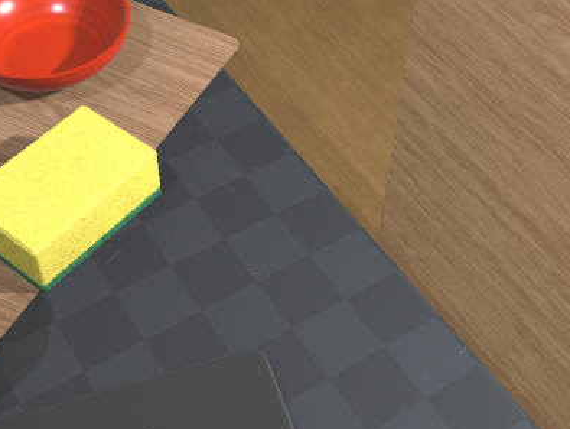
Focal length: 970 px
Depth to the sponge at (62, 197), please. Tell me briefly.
Roughly 58.2 cm.
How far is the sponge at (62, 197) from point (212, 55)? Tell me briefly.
Best guess: 19.6 cm.
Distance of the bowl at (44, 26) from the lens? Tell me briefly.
73.4 cm from the camera.
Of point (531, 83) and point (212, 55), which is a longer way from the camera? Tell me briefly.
I'd go with point (531, 83).
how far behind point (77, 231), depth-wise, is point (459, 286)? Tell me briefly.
67.7 cm farther.
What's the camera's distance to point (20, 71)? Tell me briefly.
About 70.2 cm.
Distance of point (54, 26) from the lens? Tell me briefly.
73.4 cm or so.
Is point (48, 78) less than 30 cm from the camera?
No
